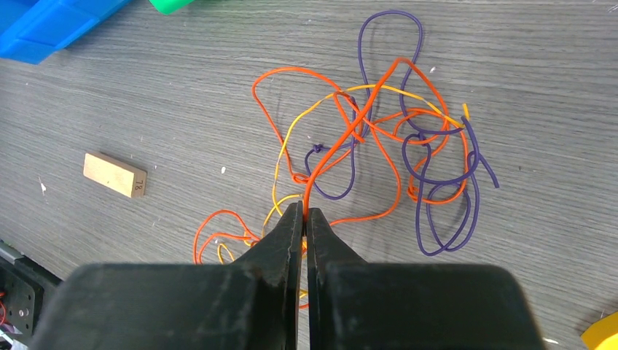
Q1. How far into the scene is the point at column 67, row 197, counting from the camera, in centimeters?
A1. The camera sees the point at column 67, row 197 at a depth of 35.9 cm.

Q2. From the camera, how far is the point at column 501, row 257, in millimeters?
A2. In camera coordinates, the point at column 501, row 257 has a depth of 182 mm.

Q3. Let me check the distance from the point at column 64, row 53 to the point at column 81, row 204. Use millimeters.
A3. The estimated distance from the point at column 81, row 204 to the point at column 64, row 53 is 168 mm.

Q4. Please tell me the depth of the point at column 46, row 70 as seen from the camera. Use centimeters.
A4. The point at column 46, row 70 lies at roughly 36.1 cm from the camera.

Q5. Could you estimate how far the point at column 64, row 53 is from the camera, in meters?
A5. The point at column 64, row 53 sits 0.344 m from the camera.

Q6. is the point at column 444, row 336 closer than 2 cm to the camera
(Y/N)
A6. N

